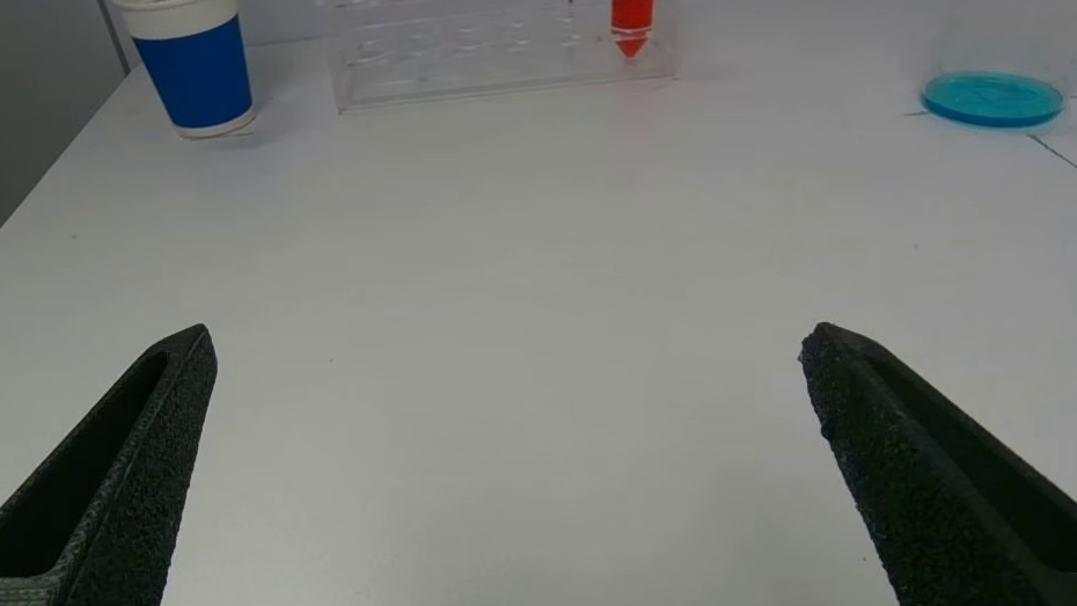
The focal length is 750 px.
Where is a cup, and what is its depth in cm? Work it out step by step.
Pixel: (183, 29)
Opposite edges: (145, 63), (243, 46)
Size in pixels = sqrt((243 - 145)^2 + (63 - 46)^2) = 99 px
Actual size: about 6.5 cm
Distance = focal length * actual size / size in pixels = 750 * 6.5 / 99 = 49.2 cm
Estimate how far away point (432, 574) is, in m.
0.250
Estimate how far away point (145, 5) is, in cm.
46.3
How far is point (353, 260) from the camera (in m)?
0.392
